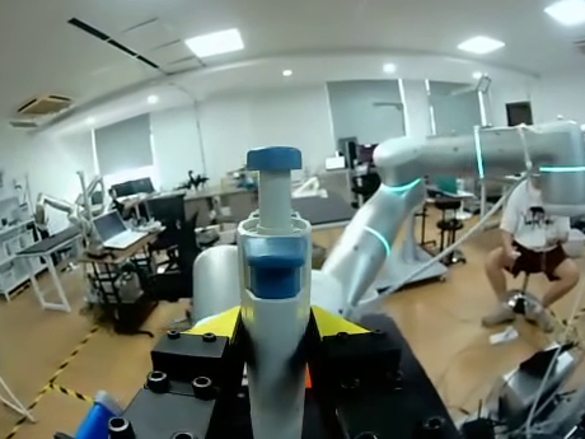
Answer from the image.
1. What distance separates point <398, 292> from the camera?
Roughly 2.16 meters
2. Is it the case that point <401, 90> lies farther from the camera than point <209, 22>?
Yes
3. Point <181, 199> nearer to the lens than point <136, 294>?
No
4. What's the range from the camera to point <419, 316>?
Roughly 1.80 meters
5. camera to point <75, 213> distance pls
Roughly 2.03 meters
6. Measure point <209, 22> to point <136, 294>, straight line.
Roughly 2.76 meters
